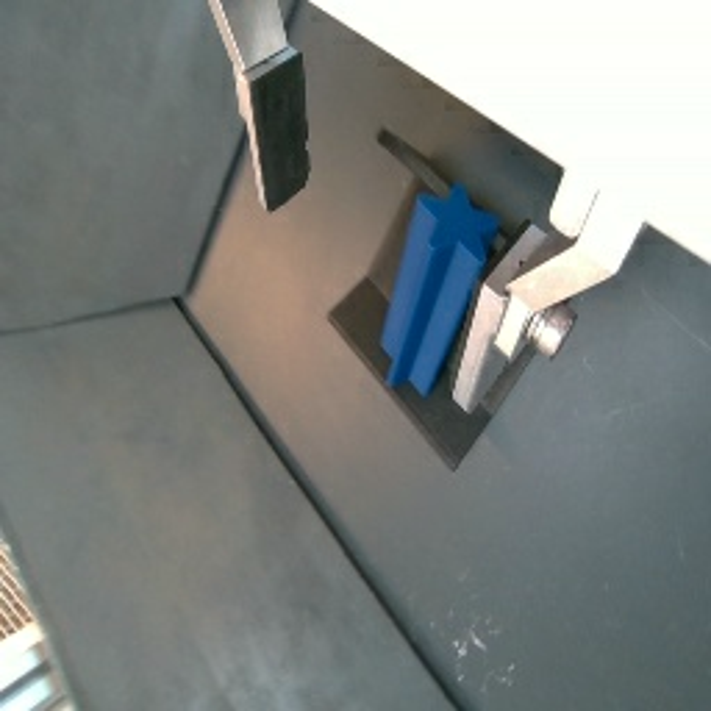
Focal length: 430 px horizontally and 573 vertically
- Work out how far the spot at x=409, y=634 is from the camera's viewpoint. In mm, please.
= 345
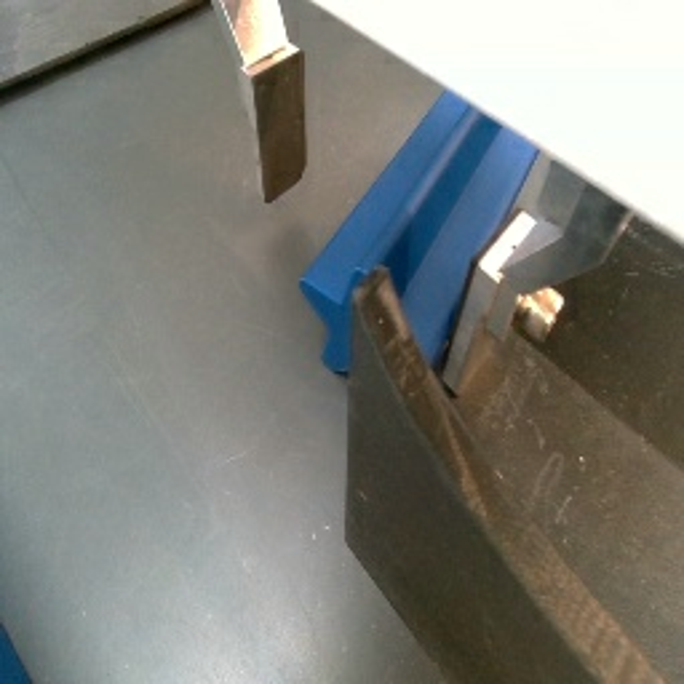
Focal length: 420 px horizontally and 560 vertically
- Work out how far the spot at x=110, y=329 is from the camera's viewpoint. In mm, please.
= 151
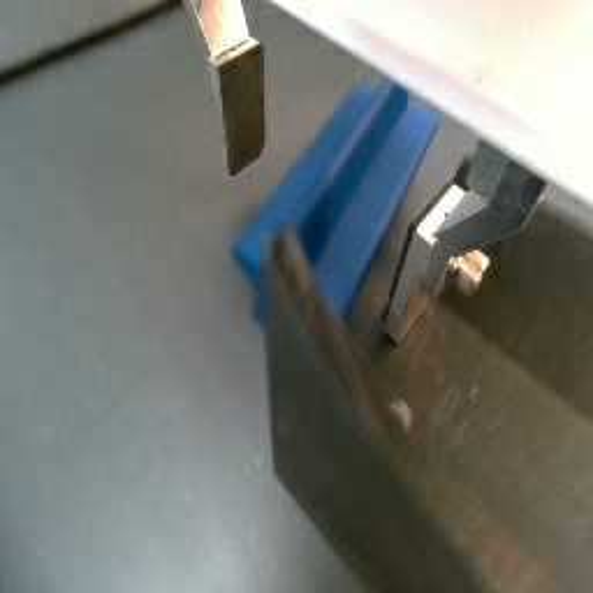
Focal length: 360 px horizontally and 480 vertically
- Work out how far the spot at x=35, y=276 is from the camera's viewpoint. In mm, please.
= 153
